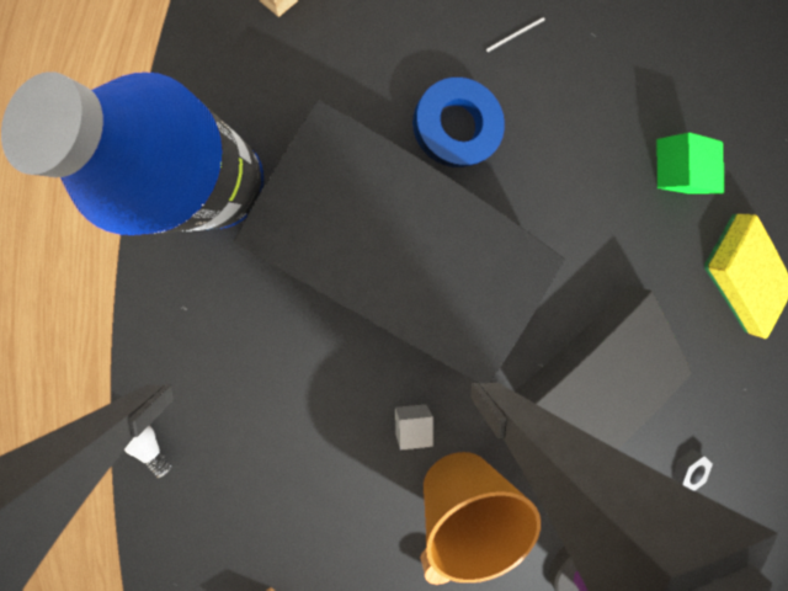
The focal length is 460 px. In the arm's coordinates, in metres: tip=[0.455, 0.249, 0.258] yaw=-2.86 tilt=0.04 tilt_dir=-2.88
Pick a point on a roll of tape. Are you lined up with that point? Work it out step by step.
Roll of tape: at (475, 106)
Going straight down, the gripper lands at: (325, 291)
Error right in the image ~ 0.109 m
Error up in the image ~ 0.134 m
Image right, in the arm's axes = (cos(yaw), sin(yaw)) = (cos(-2.86), sin(-2.86)) = (-0.961, -0.278)
Image up, in the arm's axes = (-sin(yaw), cos(yaw)) = (0.278, -0.961)
Move = error right * image right + error up * image up = 0.109 * (-0.961, -0.278) + 0.134 * (0.278, -0.961) = (-0.067, -0.159) m
Goal = tip + move = (0.455, 0.249) + (-0.067, -0.159) = (0.388, 0.090) m
Length of the move = sqrt((-0.067)**2 + (-0.159)**2) = 0.173 m
Lined up (within 0.02 m)? 0.173 >= 0.02, so no
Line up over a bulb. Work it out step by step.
Bulb: at (149, 452)
Going straight down, the gripper lands at: (325, 291)
Error right in the image ~ -0.144 m
Error up in the image ~ -0.123 m
Image right, in the arm's axes = (cos(yaw), sin(yaw)) = (cos(-2.86), sin(-2.86)) = (-0.961, -0.278)
Image up, in the arm's axes = (-sin(yaw), cos(yaw)) = (0.278, -0.961)
Move = error right * image right + error up * image up = -0.144 * (-0.961, -0.278) + (-0.123) * (0.278, -0.961) = (0.104, 0.158) m
Goal = tip + move = (0.455, 0.249) + (0.104, 0.158) = (0.559, 0.407) m
Length of the move = sqrt(0.104**2 + 0.158**2) = 0.189 m
Lined up before moving (within 0.02 m)? 0.189 >= 0.02, so no
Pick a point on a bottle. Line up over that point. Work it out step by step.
Bottle: at (133, 153)
Going straight down, the gripper lands at: (325, 291)
Error right in the image ~ -0.061 m
Error up in the image ~ 0.076 m
Image right, in the arm's axes = (cos(yaw), sin(yaw)) = (cos(-2.86), sin(-2.86)) = (-0.961, -0.278)
Image up, in the arm's axes = (-sin(yaw), cos(yaw)) = (0.278, -0.961)
Move = error right * image right + error up * image up = -0.061 * (-0.961, -0.278) + 0.076 * (0.278, -0.961) = (0.080, -0.056) m
Goal = tip + move = (0.455, 0.249) + (0.080, -0.056) = (0.535, 0.193) m
Length of the move = sqrt(0.080**2 + (-0.056)**2) = 0.098 m
Lined up before moving (within 0.02 m)? 0.098 >= 0.02, so no
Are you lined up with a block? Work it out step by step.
Block: at (414, 426)
Going straight down, the gripper lands at: (325, 291)
Error right in the image ~ 0.063 m
Error up in the image ~ -0.098 m
Image right, in the arm's axes = (cos(yaw), sin(yaw)) = (cos(-2.86), sin(-2.86)) = (-0.961, -0.278)
Image up, in the arm's axes = (-sin(yaw), cos(yaw)) = (0.278, -0.961)
Move = error right * image right + error up * image up = 0.063 * (-0.961, -0.278) + (-0.098) * (0.278, -0.961) = (-0.088, 0.077) m
Goal = tip + move = (0.455, 0.249) + (-0.088, 0.077) = (0.367, 0.326) m
Length of the move = sqrt((-0.088)**2 + 0.077**2) = 0.117 m
Lined up (within 0.02 m)? 0.117 >= 0.02, so no
